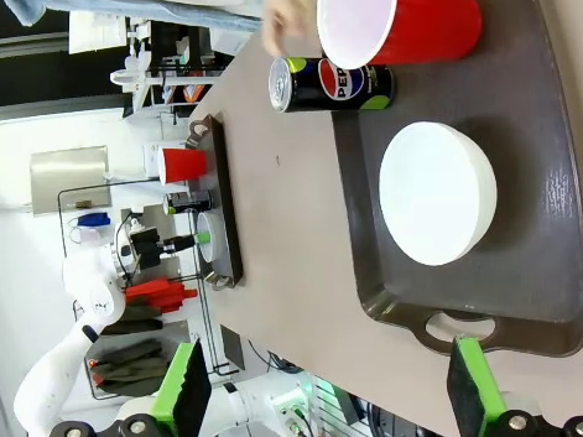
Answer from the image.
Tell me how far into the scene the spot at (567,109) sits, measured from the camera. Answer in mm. About 264 millimeters
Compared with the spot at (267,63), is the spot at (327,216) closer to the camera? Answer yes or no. Yes
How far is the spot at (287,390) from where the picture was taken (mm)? About 1077 millimeters
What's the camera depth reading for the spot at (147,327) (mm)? About 4245 millimeters
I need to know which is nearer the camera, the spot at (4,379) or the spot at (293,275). The spot at (293,275)
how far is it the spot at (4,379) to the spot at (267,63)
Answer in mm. About 4358 millimeters
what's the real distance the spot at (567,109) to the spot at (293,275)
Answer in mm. About 522 millimeters
